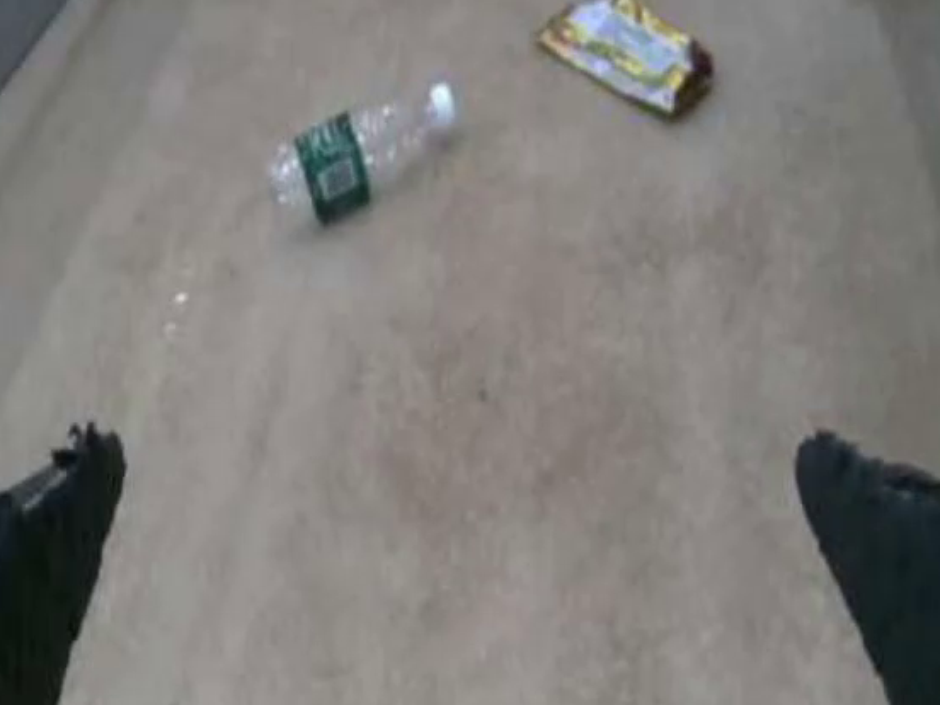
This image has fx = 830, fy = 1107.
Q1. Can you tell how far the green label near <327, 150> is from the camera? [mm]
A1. It's about 724 millimeters away.

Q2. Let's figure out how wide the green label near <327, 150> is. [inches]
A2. About 2.1 inches, judging by the image.

